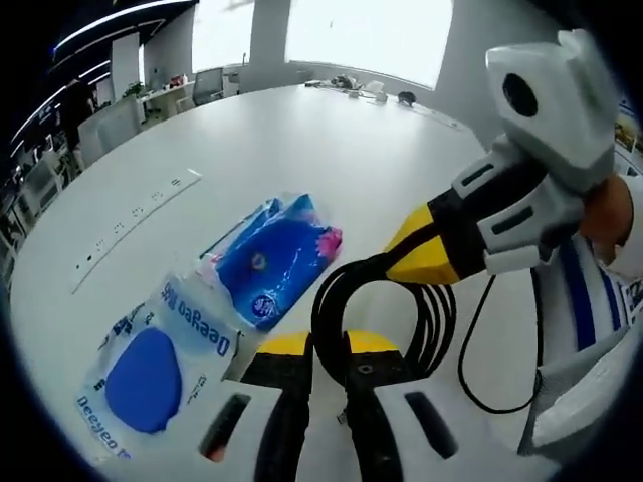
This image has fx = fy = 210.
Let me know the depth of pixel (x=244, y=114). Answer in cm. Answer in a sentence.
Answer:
Relative to the camera, pixel (x=244, y=114) sits at a depth of 53.9 centimeters.
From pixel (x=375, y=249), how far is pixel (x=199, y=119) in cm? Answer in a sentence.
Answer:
Pixel (x=375, y=249) and pixel (x=199, y=119) are 68.1 centimeters apart.
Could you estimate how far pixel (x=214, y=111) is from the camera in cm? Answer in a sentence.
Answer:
Looking through the camera, pixel (x=214, y=111) is about 58.2 centimeters away.
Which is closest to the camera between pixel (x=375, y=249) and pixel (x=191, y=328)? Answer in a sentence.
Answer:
Checking pixel (x=375, y=249) against pixel (x=191, y=328), the one with less depth is pixel (x=191, y=328).
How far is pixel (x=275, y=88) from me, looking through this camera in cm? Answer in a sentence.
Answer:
From where the picture was taken, pixel (x=275, y=88) is about 95.0 centimeters away.
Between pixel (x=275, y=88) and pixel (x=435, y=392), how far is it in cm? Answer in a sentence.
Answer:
The distance of pixel (x=435, y=392) from pixel (x=275, y=88) is about 131.7 centimeters.
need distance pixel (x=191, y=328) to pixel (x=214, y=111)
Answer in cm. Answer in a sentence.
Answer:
The estimated distance from pixel (x=214, y=111) to pixel (x=191, y=328) is 76.3 centimeters.
